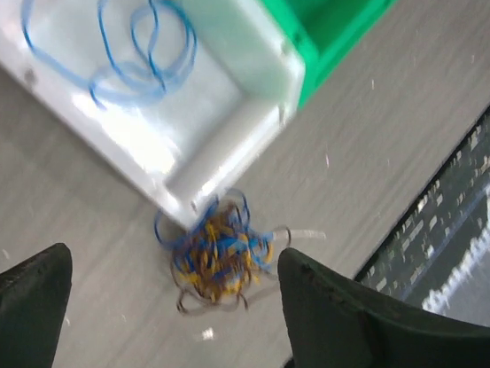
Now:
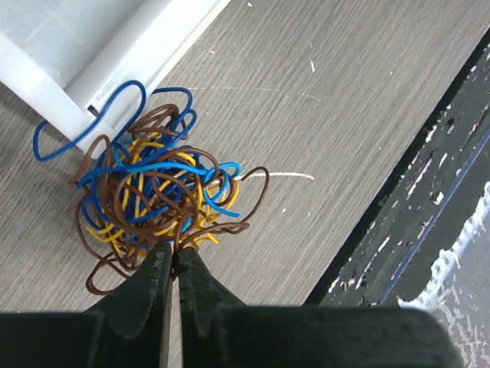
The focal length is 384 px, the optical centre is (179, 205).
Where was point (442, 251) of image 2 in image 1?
[432, 291]
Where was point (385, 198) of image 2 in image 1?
[383, 249]
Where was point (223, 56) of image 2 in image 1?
[265, 157]
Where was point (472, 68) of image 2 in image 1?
[458, 153]
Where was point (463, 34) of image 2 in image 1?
[450, 130]
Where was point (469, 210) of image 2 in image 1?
[457, 261]
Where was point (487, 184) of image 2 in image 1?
[473, 241]
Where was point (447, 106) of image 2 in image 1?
[437, 182]
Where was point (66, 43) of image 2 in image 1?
[169, 157]
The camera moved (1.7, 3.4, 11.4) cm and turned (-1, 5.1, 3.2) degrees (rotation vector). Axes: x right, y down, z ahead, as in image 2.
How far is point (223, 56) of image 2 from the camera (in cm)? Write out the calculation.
In image 1: (265, 157)
Lens distortion: small
Corrected for the turn = (265, 157) rotated by (1, -5.1, -3.2) degrees = (227, 147)
Shift in y = 147 - 56 = 91 px
Pixels from centre = 147 - 205 = -58 px
Depth = (focal length * move down - pixels from centre * move ahead) / shift = (384 * 3.4 - (-58) * 11.4) / 91 = (1305.6 - (-661.2)) / 91 = 1966.8 / 91 = 21.6 cm
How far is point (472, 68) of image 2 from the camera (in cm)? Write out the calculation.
In image 1: (458, 153)
Lens distortion: small
Corrected for the turn = (458, 153) rotated by (1, -5.1, -3.2) degrees = (406, 136)
Shift in y = 136 - 68 = 68 px
Pixels from centre = 136 - 205 = -69 px
Depth = (focal length * move down - pixels from centre * move ahead) / shift = (384 * 3.4 - (-69) * 11.4) / 68 = (1305.6 - (-786.6)) / 68 = 2092.2 / 68 = 30.8 cm
